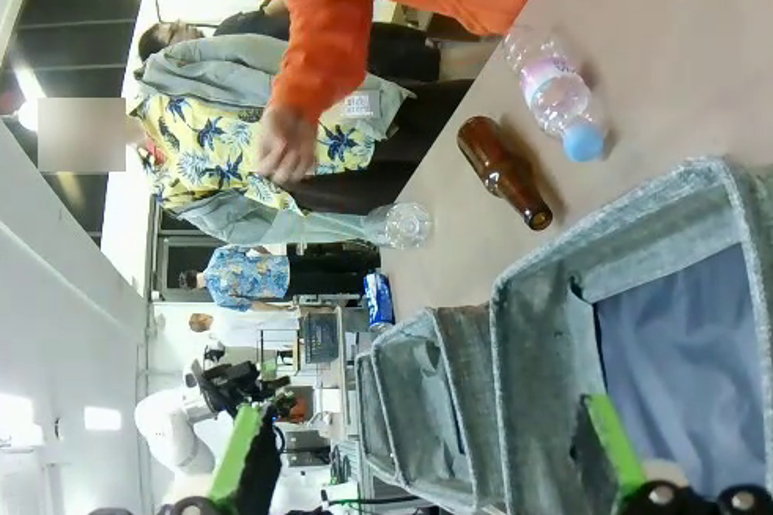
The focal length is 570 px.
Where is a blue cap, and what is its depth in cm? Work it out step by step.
Location: (583, 139)
Endpoints: (562, 142), (603, 142)
Size in the image = 603 - 562 = 41 px
Actual size ≈ 3.4 cm
Distance = focal length · actual size / size in the image = 570 · 3.4 / 41 = 47.3 cm
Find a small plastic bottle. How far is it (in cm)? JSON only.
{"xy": [559, 96], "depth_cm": 45.9}
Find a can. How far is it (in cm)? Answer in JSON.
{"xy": [377, 285], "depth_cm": 122.5}
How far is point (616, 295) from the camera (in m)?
0.438
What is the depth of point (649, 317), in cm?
39.8
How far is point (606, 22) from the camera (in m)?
0.442
